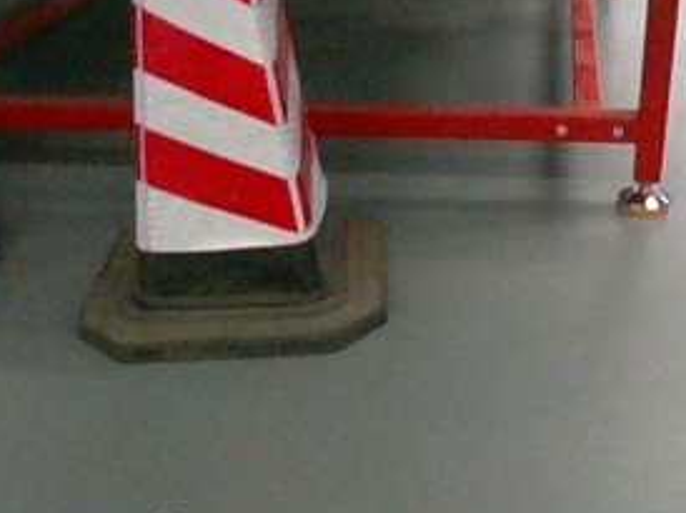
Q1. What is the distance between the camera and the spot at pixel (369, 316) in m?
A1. 1.21 metres

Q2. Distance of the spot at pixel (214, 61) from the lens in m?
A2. 1.15 metres

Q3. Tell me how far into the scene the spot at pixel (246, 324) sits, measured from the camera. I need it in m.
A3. 1.20 metres

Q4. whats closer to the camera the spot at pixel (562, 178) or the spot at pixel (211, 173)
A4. the spot at pixel (211, 173)

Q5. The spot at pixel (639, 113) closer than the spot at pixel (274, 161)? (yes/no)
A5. no

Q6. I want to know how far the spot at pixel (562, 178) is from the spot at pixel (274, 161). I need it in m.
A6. 0.59 metres

